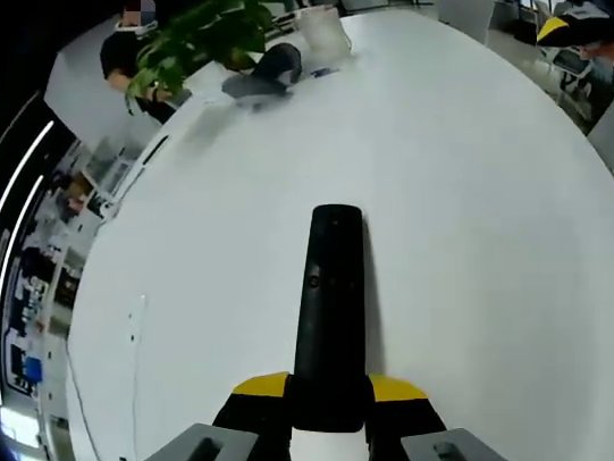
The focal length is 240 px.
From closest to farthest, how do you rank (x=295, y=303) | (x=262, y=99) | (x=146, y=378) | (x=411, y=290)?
(x=411, y=290)
(x=295, y=303)
(x=146, y=378)
(x=262, y=99)

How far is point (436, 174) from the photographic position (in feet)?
0.588

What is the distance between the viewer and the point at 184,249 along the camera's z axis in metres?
0.267

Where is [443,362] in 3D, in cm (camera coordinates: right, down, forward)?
(7.9, 7.7, 10.8)

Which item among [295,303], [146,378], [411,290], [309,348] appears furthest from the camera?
[146,378]

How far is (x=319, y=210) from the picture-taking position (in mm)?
167

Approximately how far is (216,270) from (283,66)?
40.0cm

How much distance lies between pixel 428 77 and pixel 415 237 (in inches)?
11.02

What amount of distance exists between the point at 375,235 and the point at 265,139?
0.744ft

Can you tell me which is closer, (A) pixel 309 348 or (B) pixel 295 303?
(A) pixel 309 348

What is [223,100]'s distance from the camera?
522mm

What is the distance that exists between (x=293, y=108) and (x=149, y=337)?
37.5 cm

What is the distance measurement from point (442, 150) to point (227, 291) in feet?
0.773

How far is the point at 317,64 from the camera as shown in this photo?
42.6 centimetres

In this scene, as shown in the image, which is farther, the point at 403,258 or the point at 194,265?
the point at 194,265

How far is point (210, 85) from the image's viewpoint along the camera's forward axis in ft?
1.379

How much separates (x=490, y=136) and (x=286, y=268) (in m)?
0.237

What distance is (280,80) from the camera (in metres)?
0.402

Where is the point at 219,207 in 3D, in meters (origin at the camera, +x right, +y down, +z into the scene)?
(-0.105, -0.029, 0.275)

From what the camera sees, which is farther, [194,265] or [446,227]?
[194,265]

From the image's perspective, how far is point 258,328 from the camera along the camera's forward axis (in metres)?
0.171

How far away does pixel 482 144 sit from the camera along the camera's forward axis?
0.576ft

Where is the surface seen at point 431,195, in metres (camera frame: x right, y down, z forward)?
(0.097, -0.029, 0.170)
